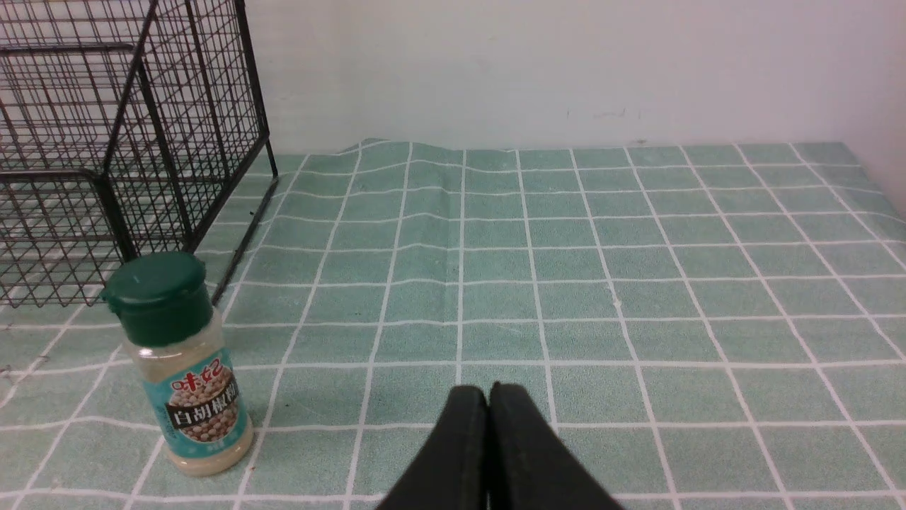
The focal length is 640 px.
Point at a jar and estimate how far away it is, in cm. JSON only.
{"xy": [183, 361], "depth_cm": 26.6}
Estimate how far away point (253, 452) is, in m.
0.314
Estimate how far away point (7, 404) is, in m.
0.344
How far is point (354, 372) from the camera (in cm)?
35.8
